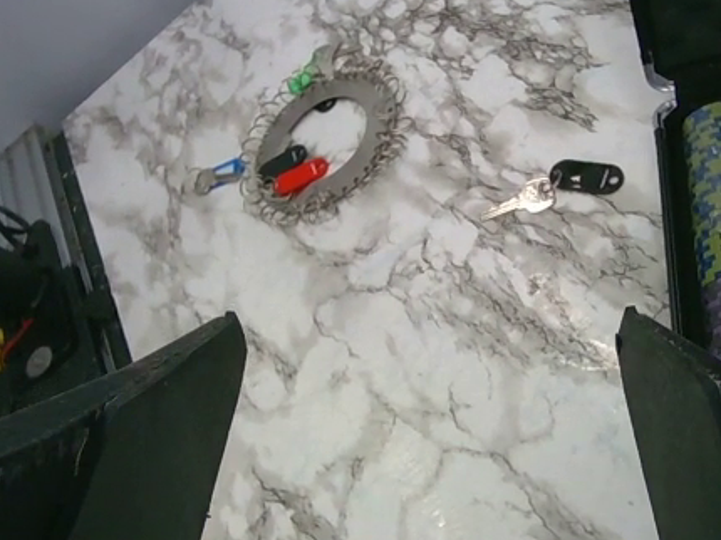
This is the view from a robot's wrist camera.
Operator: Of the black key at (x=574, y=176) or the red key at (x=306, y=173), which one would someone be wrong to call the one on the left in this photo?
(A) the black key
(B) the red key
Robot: A
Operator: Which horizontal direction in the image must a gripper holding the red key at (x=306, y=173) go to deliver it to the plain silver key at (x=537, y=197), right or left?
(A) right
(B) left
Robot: A
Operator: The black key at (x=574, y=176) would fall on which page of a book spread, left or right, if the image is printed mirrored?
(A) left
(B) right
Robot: A
